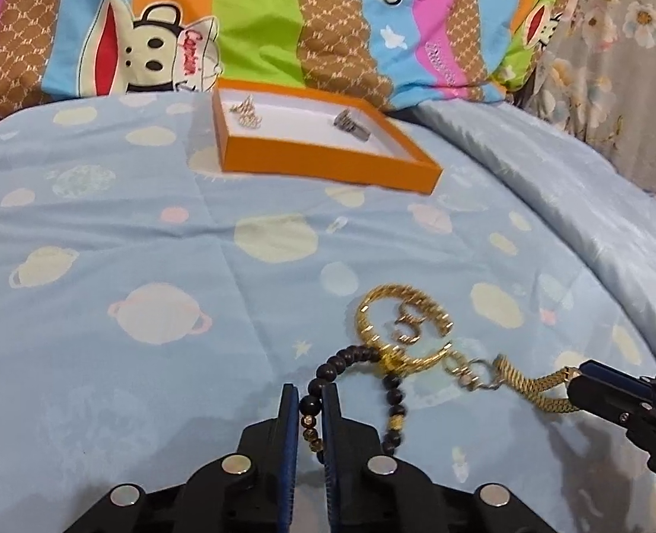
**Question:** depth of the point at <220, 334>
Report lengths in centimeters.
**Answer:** About 16.7 cm from the camera.

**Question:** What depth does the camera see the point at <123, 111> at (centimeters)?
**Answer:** It's 32.8 cm away.

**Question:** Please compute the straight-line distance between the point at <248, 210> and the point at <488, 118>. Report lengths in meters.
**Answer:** 0.604 m or so.

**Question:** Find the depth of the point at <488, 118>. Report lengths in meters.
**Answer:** 0.639 m, roughly.

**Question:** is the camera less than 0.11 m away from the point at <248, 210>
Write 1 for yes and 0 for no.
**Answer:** 0

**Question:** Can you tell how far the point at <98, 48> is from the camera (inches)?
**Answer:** 14.4 in, roughly.

